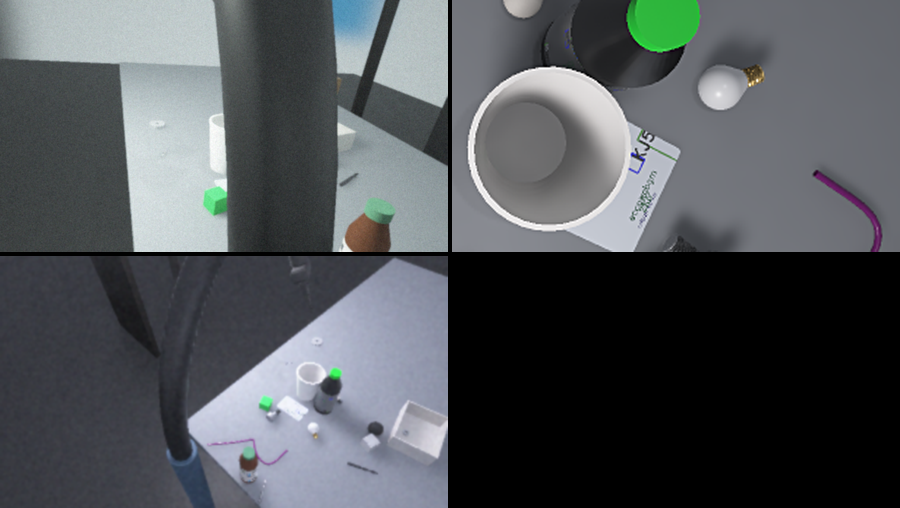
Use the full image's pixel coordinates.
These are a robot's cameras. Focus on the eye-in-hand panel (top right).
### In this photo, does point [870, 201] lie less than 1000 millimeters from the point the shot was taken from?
yes

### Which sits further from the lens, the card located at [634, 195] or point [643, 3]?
the card located at [634, 195]

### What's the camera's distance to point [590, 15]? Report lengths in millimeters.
331 millimeters

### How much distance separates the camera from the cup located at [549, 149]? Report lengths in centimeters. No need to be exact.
45 centimeters

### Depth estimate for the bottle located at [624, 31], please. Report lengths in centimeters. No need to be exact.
31 centimeters

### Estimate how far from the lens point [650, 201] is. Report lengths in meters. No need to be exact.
0.48 meters

